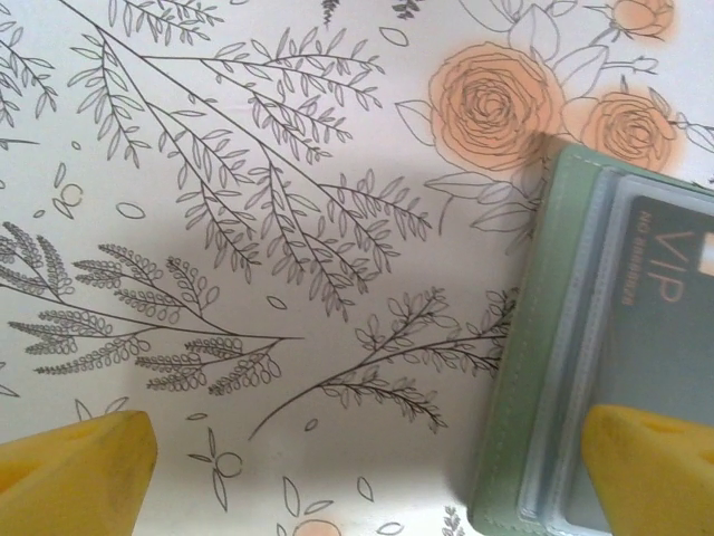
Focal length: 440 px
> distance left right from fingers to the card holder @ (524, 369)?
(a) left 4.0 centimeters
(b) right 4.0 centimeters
(b) right 4.0 centimeters
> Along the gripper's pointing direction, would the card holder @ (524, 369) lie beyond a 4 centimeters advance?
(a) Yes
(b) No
(b) No
